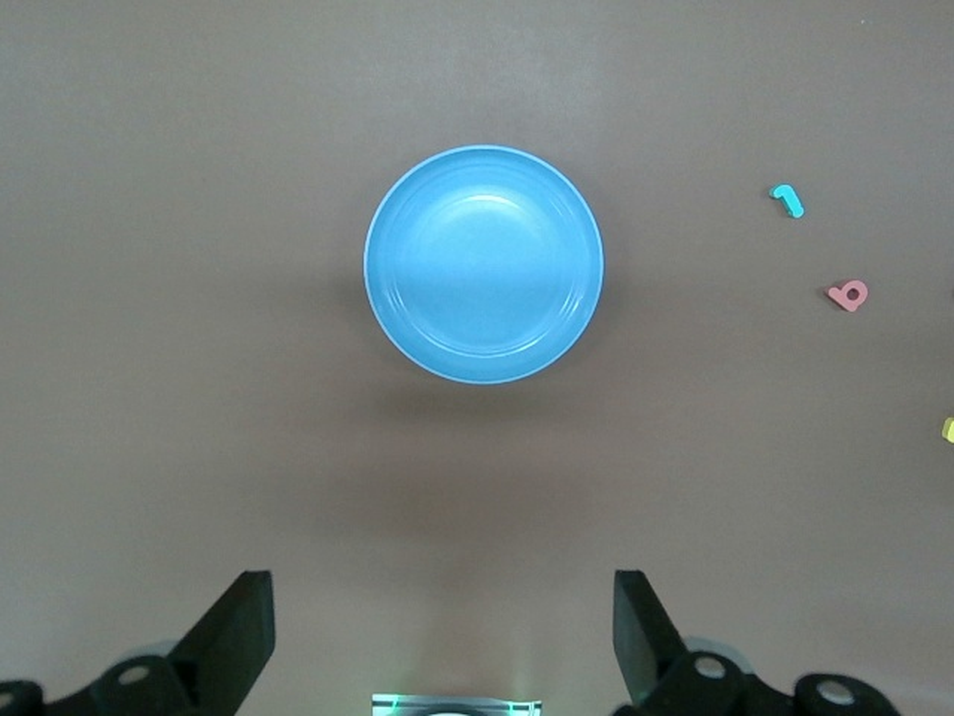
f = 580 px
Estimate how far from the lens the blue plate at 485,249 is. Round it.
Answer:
roughly 49 centimetres
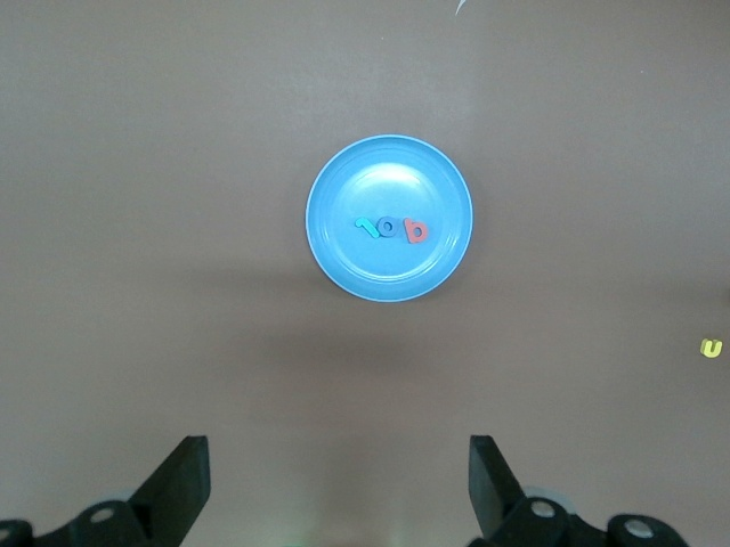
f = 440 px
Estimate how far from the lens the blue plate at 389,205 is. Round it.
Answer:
roughly 54 centimetres
